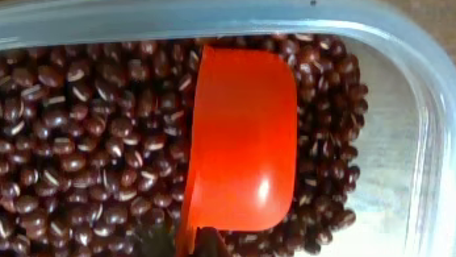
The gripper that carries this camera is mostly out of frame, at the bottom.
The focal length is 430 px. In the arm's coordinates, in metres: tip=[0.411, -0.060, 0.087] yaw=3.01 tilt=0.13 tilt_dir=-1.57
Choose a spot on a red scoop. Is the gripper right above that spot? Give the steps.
Red scoop: pixel (237, 150)
Going straight down, the gripper lands at: (195, 105)
Gap right in the image ≈ 0.011 m
Gap up in the image ≈ 0.015 m (measured parallel to the ground, though from here the point appears below the landing spot)
Image right, in the arm's axes = (cos(yaw), sin(yaw)) = (cos(3.01), sin(3.01)) = (-0.991, 0.131)
Image up, in the arm's axes = (-sin(yaw), cos(yaw)) = (-0.131, -0.991)
Move = gap right × image right + gap up × image up = 0.011 × (-0.991, 0.131) + 0.015 × (-0.131, -0.991) = (-0.013, -0.013) m
Goal = tip + move = (0.411, -0.060) + (-0.013, -0.013) = (0.398, -0.073) m
Length of the move = √((-0.013)² + (-0.013)²) = 0.018 m
Lined up (within 0.02 m)? 0.018 < 0.02, so yes
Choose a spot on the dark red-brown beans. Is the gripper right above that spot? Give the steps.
Dark red-brown beans: pixel (65, 170)
Going straight down, the gripper lands at: (195, 105)
Gap right in the image ≈ -0.039 m
Gap up in the image ≈ -0.001 m
Image right, in the arm's axes = (cos(yaw), sin(yaw)) = (cos(3.01), sin(3.01)) = (-0.991, 0.131)
Image up, in the arm's axes = (-sin(yaw), cos(yaw)) = (-0.131, -0.991)
Move = gap right × image right + gap up × image up = -0.039 × (-0.991, 0.131) + (-0.001) × (-0.131, -0.991) = (0.039, -0.004) m
Goal = tip + move = (0.411, -0.060) + (0.039, -0.004) = (0.450, -0.064) m
Length of the move = √(0.039² + (-0.004)²) = 0.039 m
Lined up (within 0.02 m)? 0.039 ≥ 0.02, so no
